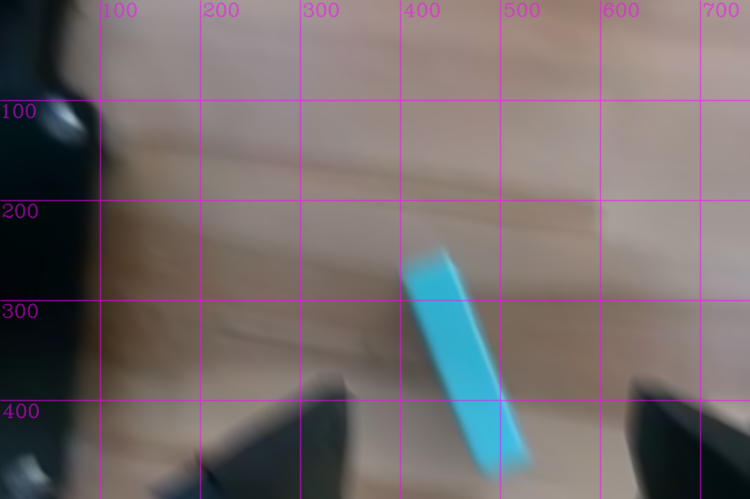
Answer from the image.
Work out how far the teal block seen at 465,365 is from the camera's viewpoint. 18.4 cm
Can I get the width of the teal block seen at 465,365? 1.5 cm
